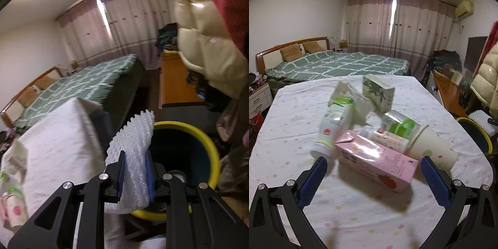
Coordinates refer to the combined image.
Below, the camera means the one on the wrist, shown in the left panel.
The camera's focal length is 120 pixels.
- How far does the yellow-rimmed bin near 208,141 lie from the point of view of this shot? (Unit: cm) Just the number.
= 20.0
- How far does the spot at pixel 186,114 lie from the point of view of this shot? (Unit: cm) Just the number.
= 53.6
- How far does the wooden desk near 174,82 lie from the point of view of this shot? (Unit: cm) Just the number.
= 67.8
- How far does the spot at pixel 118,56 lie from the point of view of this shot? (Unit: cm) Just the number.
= 256.0
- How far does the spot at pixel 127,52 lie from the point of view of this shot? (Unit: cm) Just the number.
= 243.4
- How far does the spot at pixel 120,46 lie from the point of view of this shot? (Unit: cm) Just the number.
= 237.4
